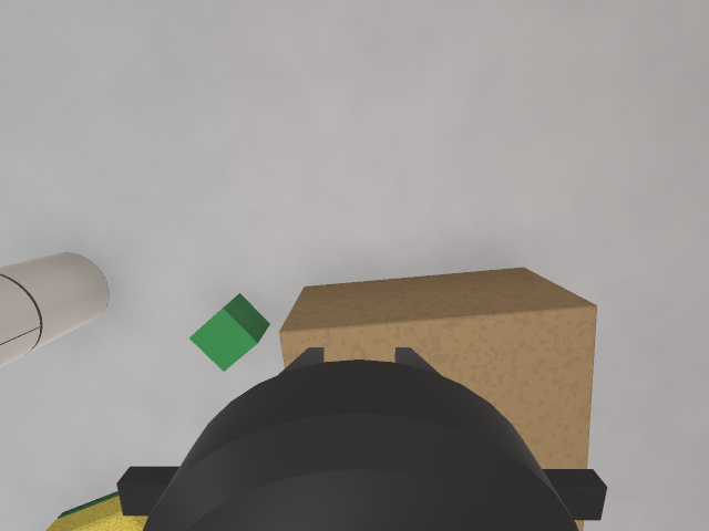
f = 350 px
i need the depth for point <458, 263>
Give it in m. Roughly 0.249 m from the viewpoint.
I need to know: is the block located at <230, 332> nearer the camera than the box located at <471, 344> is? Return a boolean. false
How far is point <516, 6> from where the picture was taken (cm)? Estimated at 21.2 cm.
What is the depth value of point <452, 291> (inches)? Point <452, 291> sits about 8.3 in away.
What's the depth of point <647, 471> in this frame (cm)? The depth is 28.5 cm.
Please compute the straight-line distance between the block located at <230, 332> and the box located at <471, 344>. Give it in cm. Looks like 14.9 cm.
